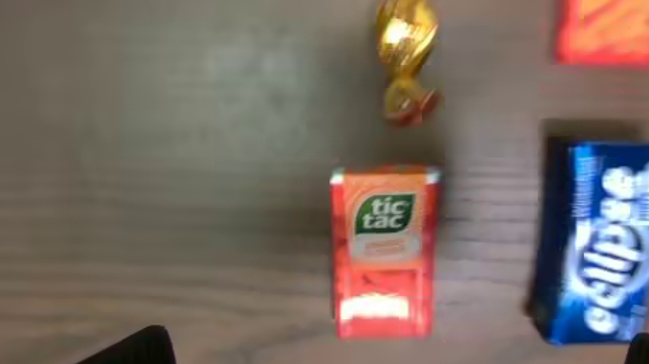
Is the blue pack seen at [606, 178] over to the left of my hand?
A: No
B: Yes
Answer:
A
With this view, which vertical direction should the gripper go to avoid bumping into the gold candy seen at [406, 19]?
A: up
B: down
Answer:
B
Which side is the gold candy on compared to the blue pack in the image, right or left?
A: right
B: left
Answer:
B
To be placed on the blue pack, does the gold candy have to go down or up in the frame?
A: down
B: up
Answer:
A
